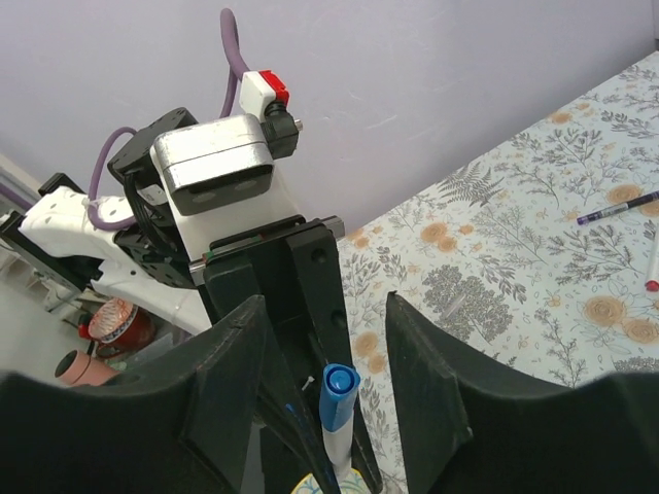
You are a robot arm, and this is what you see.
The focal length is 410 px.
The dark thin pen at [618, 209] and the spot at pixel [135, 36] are 28 inches apart.
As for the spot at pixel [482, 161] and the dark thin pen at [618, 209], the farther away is the spot at pixel [482, 161].
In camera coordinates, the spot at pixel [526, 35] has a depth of 26 inches.
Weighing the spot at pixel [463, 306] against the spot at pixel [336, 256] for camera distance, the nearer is the spot at pixel [336, 256].
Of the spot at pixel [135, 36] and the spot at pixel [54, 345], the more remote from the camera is the spot at pixel [54, 345].
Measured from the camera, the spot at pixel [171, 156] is 6 inches away.
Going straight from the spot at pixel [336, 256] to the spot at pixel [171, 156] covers 3 inches.
